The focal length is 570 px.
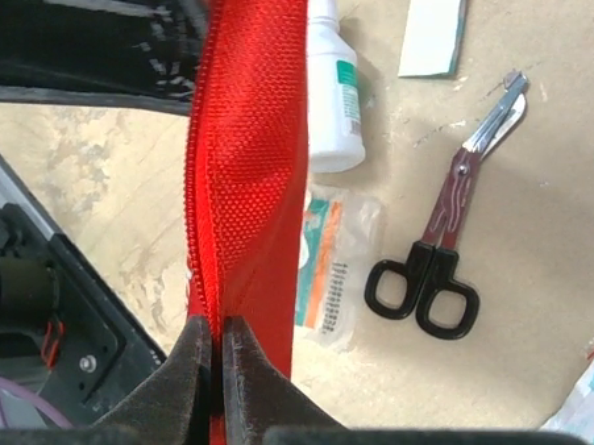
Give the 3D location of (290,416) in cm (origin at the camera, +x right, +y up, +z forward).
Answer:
(-0.1, -2.8, 8.1)

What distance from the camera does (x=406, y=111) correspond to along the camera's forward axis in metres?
0.35

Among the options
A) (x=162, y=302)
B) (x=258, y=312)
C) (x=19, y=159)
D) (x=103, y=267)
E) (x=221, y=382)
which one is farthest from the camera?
(x=19, y=159)

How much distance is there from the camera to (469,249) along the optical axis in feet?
1.06

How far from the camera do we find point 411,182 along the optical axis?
0.34 meters

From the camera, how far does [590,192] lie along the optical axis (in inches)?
11.76

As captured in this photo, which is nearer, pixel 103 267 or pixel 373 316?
pixel 373 316

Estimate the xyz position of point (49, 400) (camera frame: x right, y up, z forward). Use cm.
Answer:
(-21.2, -15.3, 45.8)

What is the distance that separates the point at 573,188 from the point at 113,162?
0.33 meters

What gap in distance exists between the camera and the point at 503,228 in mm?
315

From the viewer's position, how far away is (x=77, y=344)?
444 millimetres

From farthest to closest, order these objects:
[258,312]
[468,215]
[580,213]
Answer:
[468,215], [580,213], [258,312]

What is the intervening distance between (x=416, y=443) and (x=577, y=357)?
292mm

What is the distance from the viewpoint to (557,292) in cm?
29.9

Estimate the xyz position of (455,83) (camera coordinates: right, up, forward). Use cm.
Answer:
(8.6, 7.6, 33.7)

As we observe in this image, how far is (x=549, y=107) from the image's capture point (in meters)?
0.31

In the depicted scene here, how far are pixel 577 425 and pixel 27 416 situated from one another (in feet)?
1.40

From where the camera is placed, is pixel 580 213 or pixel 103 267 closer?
pixel 580 213

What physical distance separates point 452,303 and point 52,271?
0.32 m

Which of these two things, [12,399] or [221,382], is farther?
[12,399]

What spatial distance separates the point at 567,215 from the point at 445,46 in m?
0.11

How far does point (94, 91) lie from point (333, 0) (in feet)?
0.81

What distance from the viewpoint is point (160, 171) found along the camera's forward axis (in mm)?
436
